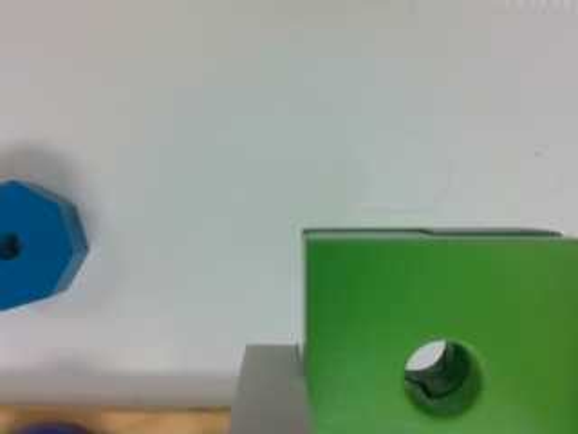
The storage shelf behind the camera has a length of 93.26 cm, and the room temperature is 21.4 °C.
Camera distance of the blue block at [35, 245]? Roughly 12.5 in.
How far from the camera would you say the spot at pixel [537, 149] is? Estimated at 14.0 in.
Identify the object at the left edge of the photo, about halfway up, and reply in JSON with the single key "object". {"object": "blue block with a hole in it"}
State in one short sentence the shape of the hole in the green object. The hole in the green object is round.
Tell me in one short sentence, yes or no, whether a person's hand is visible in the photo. No, there is no person's hand visible in the photo.
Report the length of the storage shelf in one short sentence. The storage shelf is 93.26 cm long.
